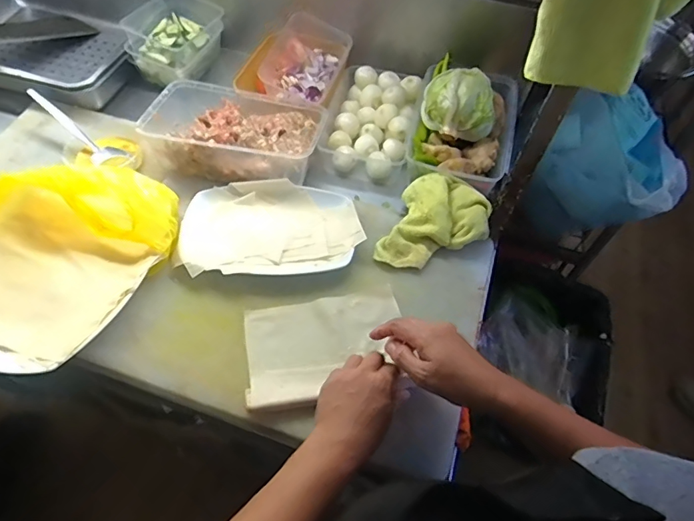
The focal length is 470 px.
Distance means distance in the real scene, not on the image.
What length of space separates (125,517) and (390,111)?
1.28 metres

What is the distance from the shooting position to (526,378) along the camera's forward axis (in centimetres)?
104.5

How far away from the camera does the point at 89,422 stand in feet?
4.31

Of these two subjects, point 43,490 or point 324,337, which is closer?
point 324,337

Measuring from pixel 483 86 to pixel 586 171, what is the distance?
0.31 metres

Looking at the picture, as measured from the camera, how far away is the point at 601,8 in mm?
366

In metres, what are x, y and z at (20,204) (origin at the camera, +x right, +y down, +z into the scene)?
(-0.459, -0.079, 0.667)

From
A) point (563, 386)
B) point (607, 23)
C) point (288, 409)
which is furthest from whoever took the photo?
point (563, 386)

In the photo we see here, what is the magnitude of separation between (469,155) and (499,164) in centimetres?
5.0

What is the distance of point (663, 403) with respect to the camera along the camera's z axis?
162.6 cm

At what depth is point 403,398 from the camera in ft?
1.81

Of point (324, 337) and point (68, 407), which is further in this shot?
point (68, 407)

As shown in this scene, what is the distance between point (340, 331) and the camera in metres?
0.62

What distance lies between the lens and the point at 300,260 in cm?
66.5

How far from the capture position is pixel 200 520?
4.578 ft

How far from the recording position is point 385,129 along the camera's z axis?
2.647 feet

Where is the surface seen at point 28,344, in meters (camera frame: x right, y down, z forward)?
(-0.372, 0.098, 0.556)

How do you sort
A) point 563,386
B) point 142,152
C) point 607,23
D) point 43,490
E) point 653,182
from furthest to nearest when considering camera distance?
point 43,490 → point 563,386 → point 653,182 → point 142,152 → point 607,23

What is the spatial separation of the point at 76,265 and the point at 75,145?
9.91 inches

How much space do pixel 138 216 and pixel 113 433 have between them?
0.99 metres

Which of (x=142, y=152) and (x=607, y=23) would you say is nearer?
(x=607, y=23)

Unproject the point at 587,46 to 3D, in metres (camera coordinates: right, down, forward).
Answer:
(0.193, -0.172, 0.382)

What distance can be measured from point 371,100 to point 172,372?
0.56 m
